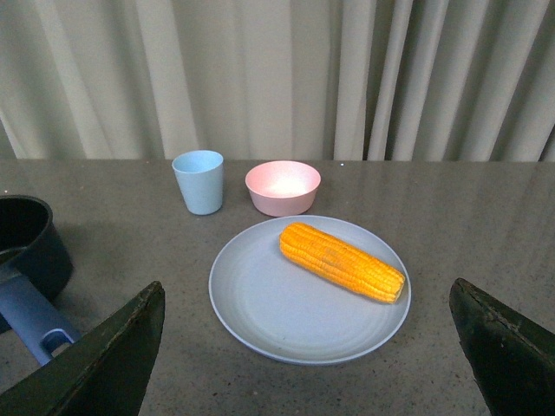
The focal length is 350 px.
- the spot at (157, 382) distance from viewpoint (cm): 31.8
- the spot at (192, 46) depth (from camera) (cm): 61.6
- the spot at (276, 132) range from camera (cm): 68.1
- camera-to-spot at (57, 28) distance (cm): 59.2
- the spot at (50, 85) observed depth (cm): 67.9
